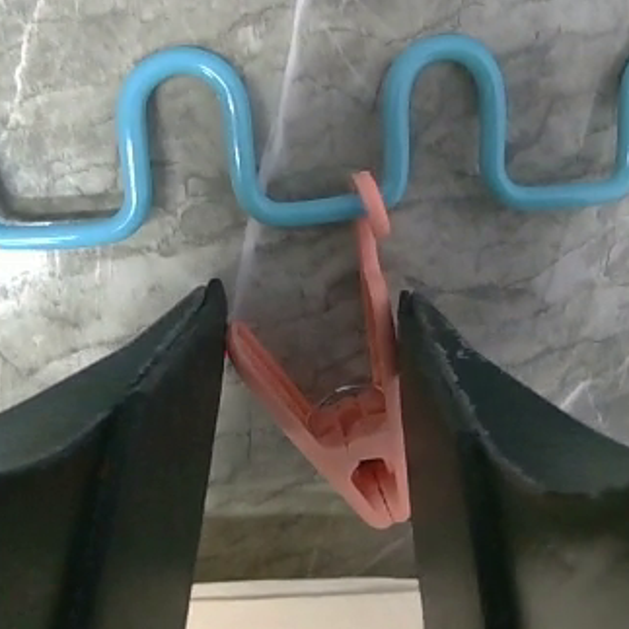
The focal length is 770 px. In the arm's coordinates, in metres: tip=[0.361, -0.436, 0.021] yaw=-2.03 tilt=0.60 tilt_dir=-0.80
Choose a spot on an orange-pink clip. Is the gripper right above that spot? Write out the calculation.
Orange-pink clip: pixel (351, 439)
Going straight down, the gripper lands at: (305, 290)
Offset right in the picture: about 0.007 m
Offset up in the picture: about -0.028 m
Picture right, in the arm's axes = (cos(yaw), sin(yaw)) = (cos(-2.03), sin(-2.03)) = (-0.443, -0.896)
Picture up, in the arm's axes = (-sin(yaw), cos(yaw)) = (0.896, -0.443)
Move = offset right * picture right + offset up * picture up = 0.007 * (-0.443, -0.896) + (-0.028) * (0.896, -0.443) = (-0.028, 0.006) m
Goal = tip + move = (0.361, -0.436) + (-0.028, 0.006) = (0.333, -0.430) m
Length of the move = sqrt((-0.028)^2 + 0.006^2) = 0.029 m
Lined up (within 0.02 m)? 0.029 >= 0.02, so no
